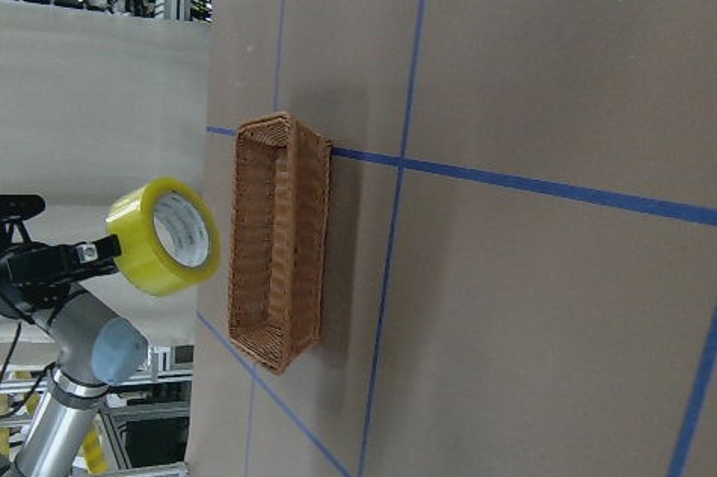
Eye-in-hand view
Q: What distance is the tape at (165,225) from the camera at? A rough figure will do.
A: 0.73 m
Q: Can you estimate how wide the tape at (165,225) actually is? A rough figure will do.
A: 0.11 m
